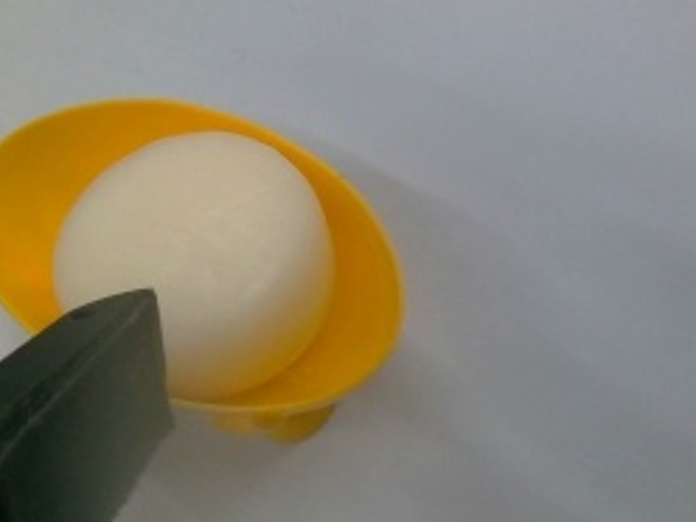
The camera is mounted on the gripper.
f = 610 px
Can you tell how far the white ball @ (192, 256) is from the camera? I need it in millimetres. 145 mm
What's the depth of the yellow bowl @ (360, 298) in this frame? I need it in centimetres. 15.3 cm
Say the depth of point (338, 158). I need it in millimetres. 231 mm
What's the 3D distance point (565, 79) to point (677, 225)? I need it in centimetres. 7.5 cm
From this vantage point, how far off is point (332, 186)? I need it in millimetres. 160 mm
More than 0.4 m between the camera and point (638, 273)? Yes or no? No
